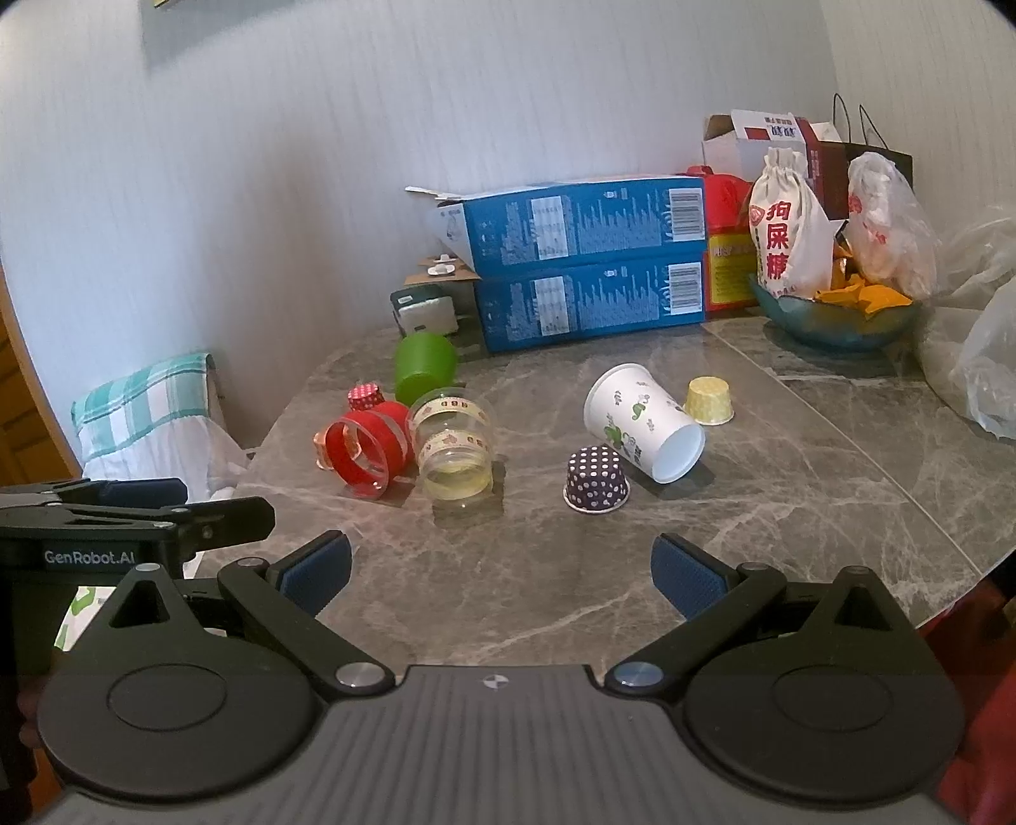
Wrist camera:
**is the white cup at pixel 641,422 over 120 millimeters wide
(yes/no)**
No.

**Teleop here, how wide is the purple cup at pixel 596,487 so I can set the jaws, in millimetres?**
43 millimeters.

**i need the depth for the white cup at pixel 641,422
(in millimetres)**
321 millimeters.

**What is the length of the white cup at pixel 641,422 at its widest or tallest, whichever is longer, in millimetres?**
98 millimeters.

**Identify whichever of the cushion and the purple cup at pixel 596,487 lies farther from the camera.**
The cushion.

